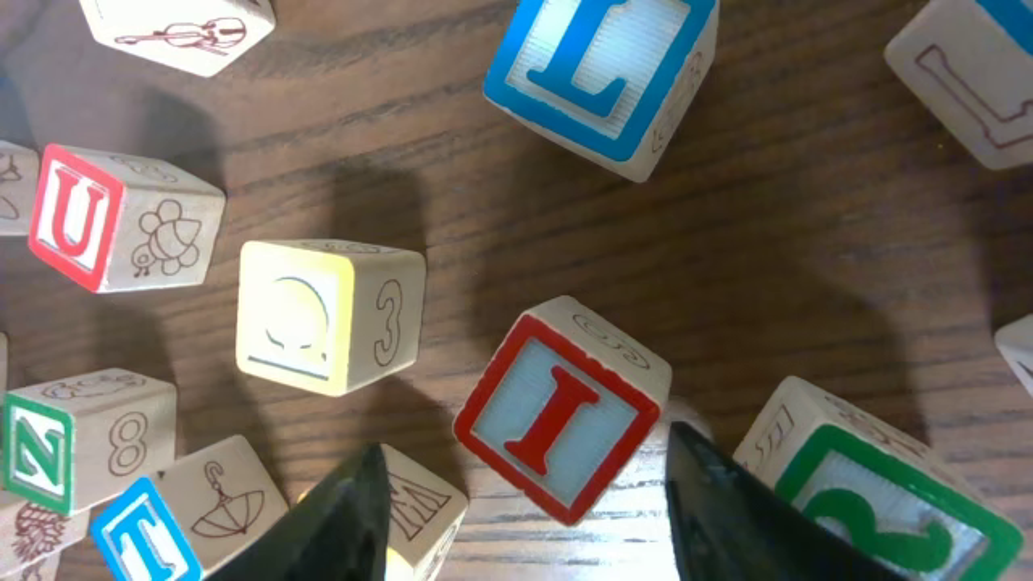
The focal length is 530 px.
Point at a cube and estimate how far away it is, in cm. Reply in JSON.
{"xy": [557, 417], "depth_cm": 9.2}
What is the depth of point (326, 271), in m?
0.106
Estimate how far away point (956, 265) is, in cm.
9.7
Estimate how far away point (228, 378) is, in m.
0.158
